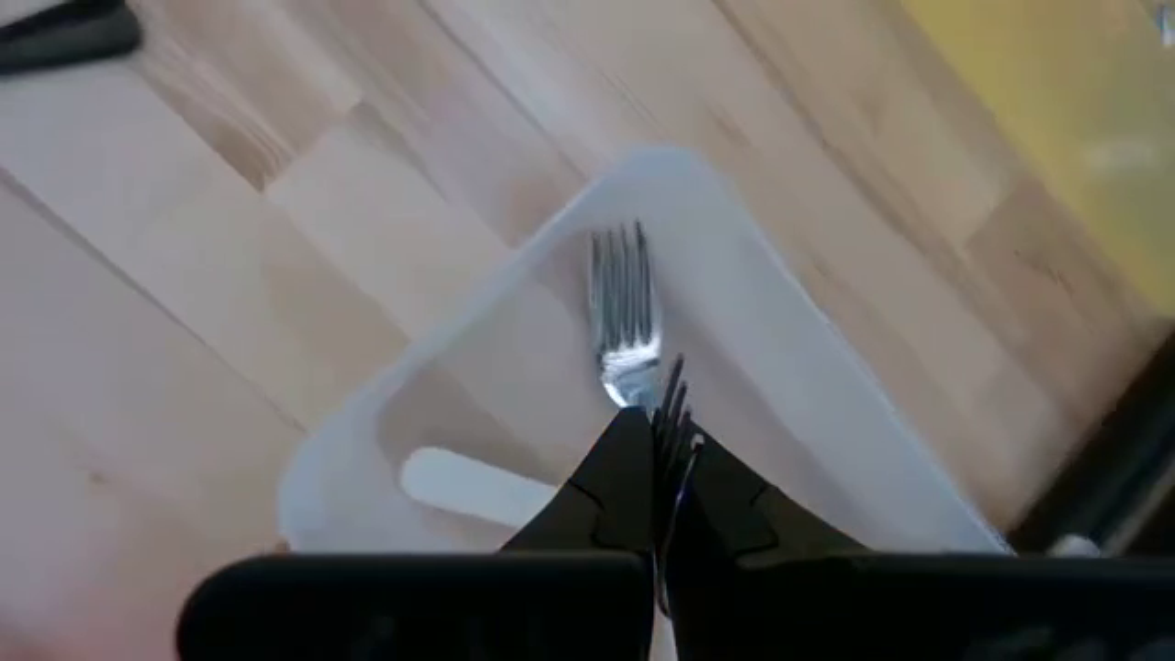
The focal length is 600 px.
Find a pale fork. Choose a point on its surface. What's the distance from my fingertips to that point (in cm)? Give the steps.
Where the fingertips would meet: pixel (652, 434), depth: about 10.9 cm
Pale fork: pixel (625, 331), depth: about 20.0 cm
Ahead = object depth - fingertip depth = 20.0 - 10.9 = 9.1 cm
Right of the fingertips: about 0.0 cm
Down from the fingertips: about -1.9 cm
Straight-line distance = sqrt(ahead^2 + right^2 + down^2) = sqrt(9.1^2 + 0.0^2 + (-1.9)^2) = 9.3 cm
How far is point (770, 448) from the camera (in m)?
0.220
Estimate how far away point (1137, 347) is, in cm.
25.7
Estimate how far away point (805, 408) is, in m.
0.224
